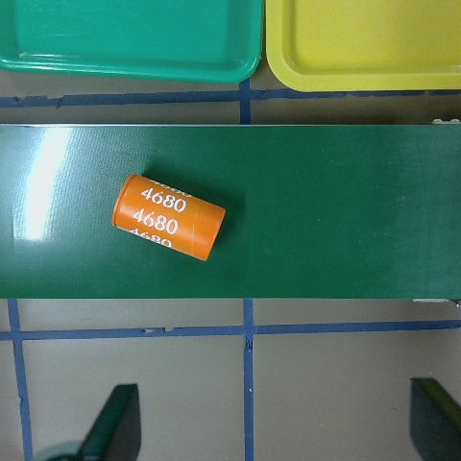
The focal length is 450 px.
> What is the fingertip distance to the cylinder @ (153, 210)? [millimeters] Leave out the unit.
217
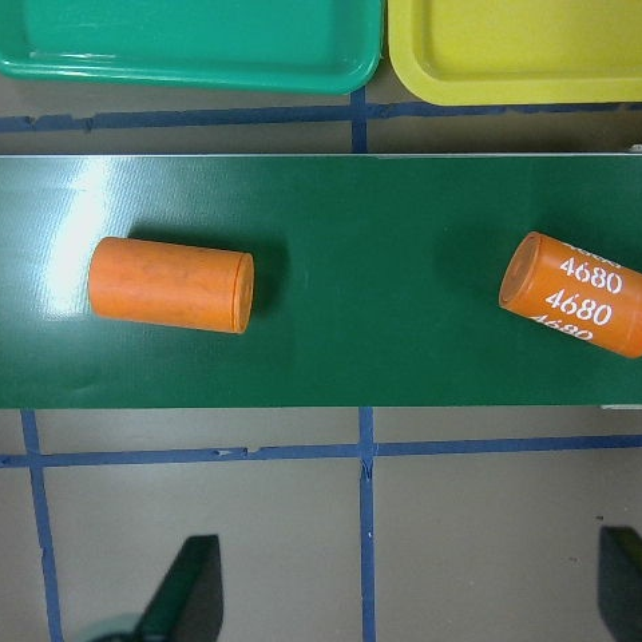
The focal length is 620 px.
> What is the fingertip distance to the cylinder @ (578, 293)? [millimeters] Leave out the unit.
213
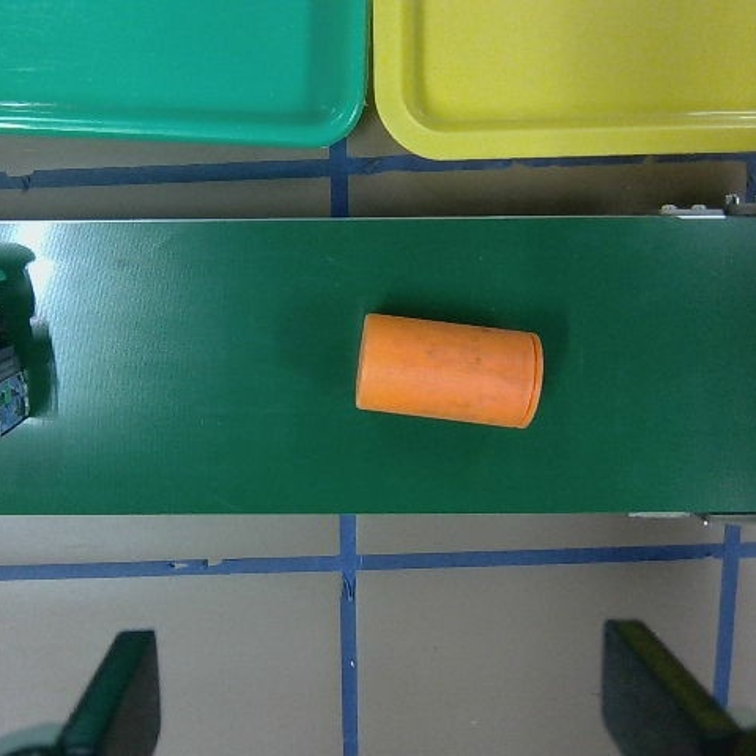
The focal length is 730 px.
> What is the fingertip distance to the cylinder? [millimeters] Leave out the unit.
189
